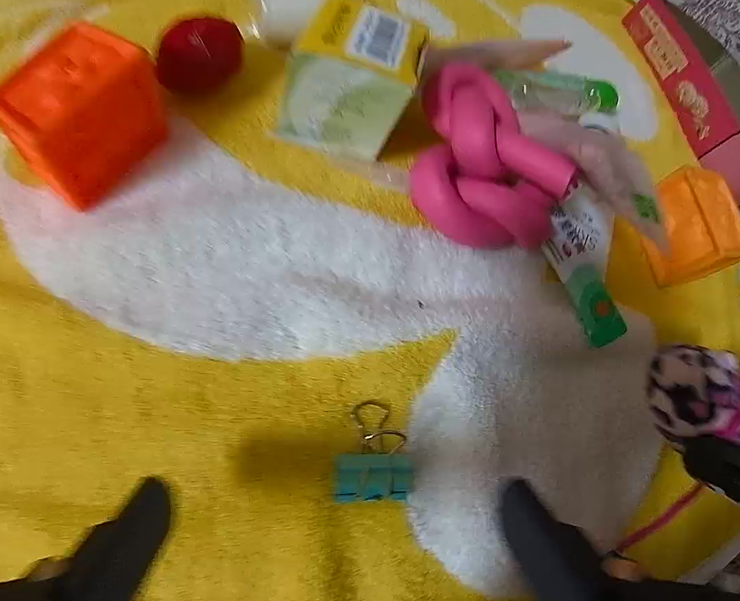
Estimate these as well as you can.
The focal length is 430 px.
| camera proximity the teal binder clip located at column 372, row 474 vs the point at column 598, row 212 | the teal binder clip located at column 372, row 474 |
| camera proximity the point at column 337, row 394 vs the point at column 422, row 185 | the point at column 337, row 394 |
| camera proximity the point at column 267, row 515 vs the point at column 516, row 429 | the point at column 267, row 515 |
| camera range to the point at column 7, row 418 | 11 centimetres |
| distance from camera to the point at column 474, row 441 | 15 centimetres |
